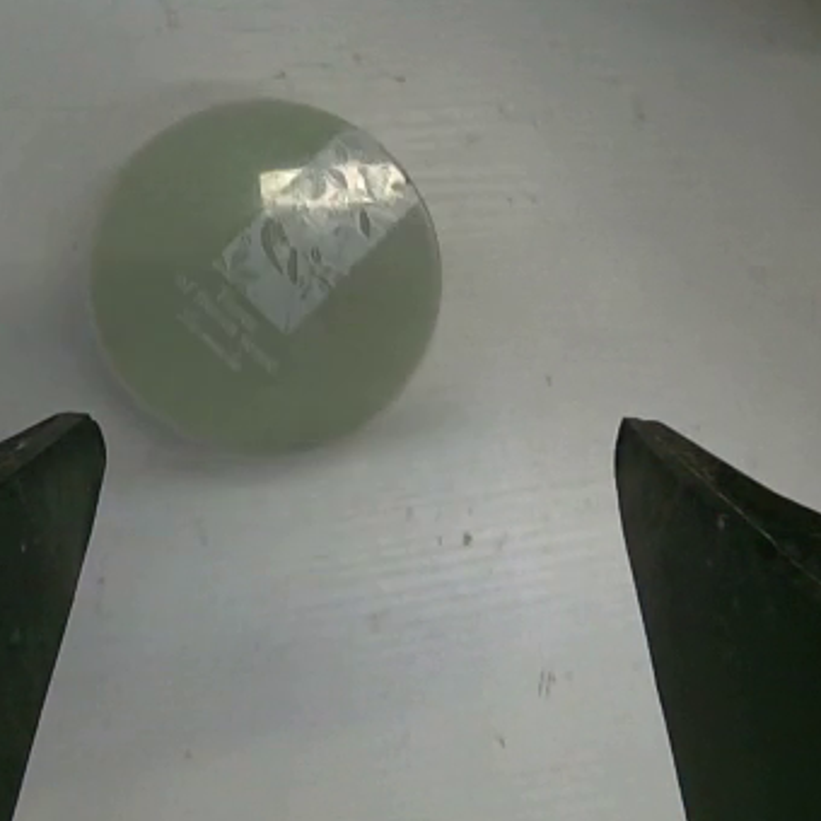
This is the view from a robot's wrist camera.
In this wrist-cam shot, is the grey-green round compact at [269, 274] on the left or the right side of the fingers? Left, judging by the image.
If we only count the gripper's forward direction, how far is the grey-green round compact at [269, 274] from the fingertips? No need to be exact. Still 6 cm.
